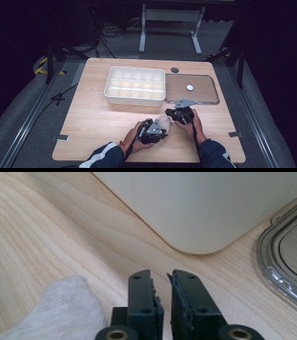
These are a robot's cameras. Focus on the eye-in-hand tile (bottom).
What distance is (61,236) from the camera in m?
0.17

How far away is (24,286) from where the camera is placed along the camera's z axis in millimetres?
149

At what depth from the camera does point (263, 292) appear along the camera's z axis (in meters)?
0.15

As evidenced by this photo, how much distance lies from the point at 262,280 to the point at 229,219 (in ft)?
0.14

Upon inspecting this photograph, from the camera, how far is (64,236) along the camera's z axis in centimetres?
17.2

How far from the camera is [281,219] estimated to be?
7.01 inches

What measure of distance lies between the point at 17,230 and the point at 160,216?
0.316 ft

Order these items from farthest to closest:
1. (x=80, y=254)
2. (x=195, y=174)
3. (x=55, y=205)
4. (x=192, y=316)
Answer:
(x=55, y=205) > (x=80, y=254) > (x=195, y=174) > (x=192, y=316)

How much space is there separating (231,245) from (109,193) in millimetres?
94

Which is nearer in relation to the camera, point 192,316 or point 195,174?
point 192,316

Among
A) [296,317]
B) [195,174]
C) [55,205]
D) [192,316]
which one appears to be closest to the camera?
[192,316]

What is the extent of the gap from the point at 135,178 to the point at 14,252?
0.09 meters

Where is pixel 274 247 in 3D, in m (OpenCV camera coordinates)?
(0.075, -0.005, 0.163)

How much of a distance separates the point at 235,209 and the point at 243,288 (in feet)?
0.15

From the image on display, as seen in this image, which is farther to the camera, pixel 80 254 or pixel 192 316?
pixel 80 254

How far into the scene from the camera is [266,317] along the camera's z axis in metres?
0.14

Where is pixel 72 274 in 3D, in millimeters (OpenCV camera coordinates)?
(-45, 11, 155)

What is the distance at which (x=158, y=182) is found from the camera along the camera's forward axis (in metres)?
0.14

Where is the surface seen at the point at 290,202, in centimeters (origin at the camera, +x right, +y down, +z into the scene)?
(9.5, -3.6, 18.3)

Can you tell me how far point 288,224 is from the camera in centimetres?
17.5

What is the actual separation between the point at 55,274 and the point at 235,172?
0.11 meters

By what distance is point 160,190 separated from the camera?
0.14m

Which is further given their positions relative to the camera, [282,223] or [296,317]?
[282,223]
